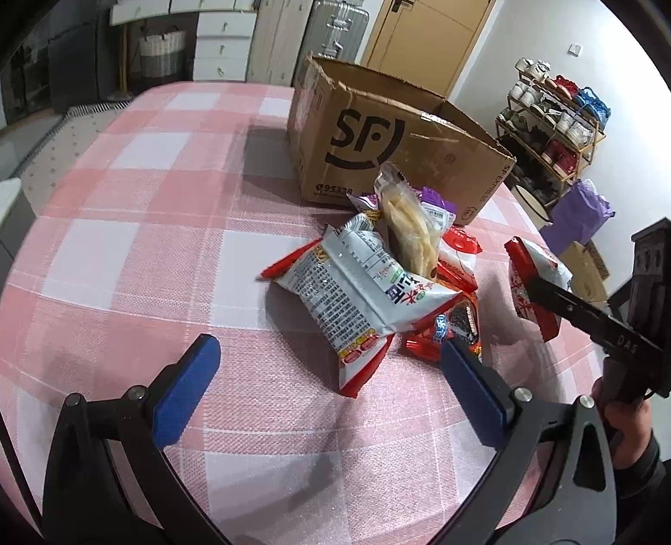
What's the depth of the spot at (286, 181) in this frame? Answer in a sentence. The spot at (286, 181) lies at roughly 31.1 cm from the camera.
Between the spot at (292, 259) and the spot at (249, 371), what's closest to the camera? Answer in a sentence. Of the spot at (249, 371) and the spot at (292, 259), the one nearer the lens is the spot at (249, 371).
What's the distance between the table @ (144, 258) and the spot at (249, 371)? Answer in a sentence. A straight line from the table @ (144, 258) to the spot at (249, 371) would be 14.3 cm long.
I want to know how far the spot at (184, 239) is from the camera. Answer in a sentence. The spot at (184, 239) lies at roughly 22.5 cm from the camera.
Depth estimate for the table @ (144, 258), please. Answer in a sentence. Measured from the camera, the table @ (144, 258) is 20.0 cm away.
